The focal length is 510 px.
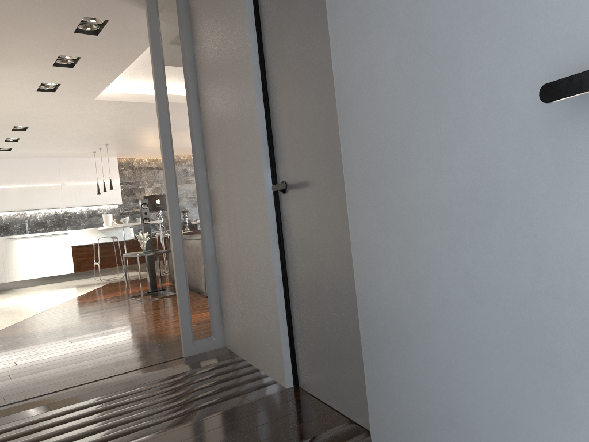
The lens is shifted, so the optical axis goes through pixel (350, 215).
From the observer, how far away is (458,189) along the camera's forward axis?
987 millimetres

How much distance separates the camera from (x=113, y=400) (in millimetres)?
2540

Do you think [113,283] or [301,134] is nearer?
[301,134]

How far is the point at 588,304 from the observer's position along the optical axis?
2.50 ft

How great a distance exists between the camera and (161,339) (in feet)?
12.6

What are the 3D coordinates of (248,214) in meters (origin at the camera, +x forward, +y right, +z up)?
(2.71, -0.55, 0.01)

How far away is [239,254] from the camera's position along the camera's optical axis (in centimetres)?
292

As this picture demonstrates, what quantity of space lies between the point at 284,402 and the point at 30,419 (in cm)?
122

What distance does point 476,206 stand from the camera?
949mm

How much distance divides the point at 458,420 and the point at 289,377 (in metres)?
1.54

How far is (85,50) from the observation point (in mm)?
4550

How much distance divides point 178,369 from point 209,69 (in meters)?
1.80

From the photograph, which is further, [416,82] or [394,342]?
[394,342]

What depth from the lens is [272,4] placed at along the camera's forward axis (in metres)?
2.29

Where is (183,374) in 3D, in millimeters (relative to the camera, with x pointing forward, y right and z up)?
(2853, -942, -896)

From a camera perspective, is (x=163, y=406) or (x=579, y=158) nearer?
(x=579, y=158)

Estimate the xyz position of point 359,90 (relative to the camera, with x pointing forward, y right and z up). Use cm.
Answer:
(126, 2, 31)

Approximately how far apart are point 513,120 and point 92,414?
2.39 meters

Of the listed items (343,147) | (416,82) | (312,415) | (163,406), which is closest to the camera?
(416,82)

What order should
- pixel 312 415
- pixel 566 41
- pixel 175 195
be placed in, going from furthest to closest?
pixel 175 195, pixel 312 415, pixel 566 41

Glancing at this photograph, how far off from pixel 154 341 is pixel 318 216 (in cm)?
236

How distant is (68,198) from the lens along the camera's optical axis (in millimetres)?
10393

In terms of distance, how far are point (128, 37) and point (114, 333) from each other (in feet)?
8.29
